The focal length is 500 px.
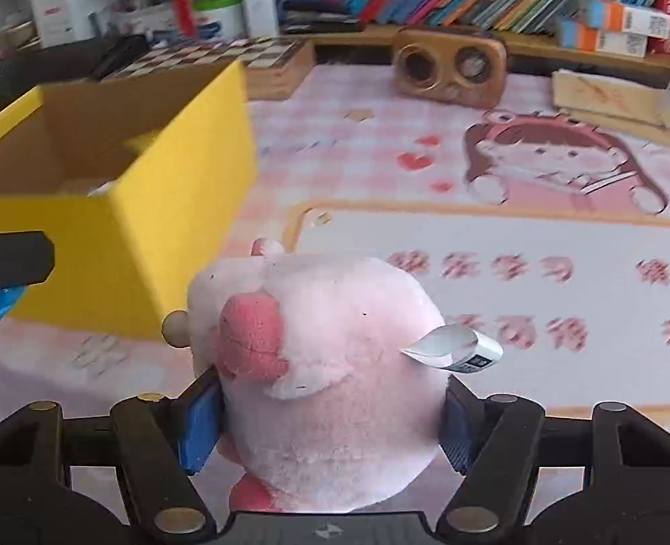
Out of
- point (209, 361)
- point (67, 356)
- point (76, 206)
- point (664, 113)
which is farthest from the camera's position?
point (664, 113)

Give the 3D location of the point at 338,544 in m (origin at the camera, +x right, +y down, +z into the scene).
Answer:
(0.000, 0.033, 0.054)

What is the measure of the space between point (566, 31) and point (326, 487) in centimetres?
75.1

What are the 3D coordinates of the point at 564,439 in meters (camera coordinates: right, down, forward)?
(0.043, 0.031, 0.082)

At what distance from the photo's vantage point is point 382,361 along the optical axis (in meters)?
0.109

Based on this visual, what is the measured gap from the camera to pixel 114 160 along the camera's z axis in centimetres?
48.0

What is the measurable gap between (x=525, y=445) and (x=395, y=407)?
0.038m

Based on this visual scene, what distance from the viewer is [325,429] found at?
4.21 inches

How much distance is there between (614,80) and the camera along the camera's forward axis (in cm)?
61.3

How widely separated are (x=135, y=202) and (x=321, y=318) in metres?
0.198

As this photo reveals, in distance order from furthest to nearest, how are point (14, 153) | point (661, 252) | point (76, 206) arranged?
point (14, 153), point (661, 252), point (76, 206)

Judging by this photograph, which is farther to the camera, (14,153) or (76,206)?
(14,153)

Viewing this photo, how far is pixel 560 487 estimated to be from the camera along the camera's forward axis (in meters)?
0.237

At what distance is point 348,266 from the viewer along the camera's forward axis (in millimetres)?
116

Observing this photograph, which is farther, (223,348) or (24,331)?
(24,331)

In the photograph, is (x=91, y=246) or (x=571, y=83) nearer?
(x=91, y=246)

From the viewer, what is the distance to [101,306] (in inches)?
12.05

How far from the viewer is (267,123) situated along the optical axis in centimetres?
56.3

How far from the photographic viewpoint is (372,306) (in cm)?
11.1

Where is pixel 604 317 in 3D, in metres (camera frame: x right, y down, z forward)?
(0.187, 0.032, 0.309)

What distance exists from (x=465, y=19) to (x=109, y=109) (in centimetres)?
56.6

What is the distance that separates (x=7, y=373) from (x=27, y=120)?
269mm

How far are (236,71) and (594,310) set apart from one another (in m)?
0.339
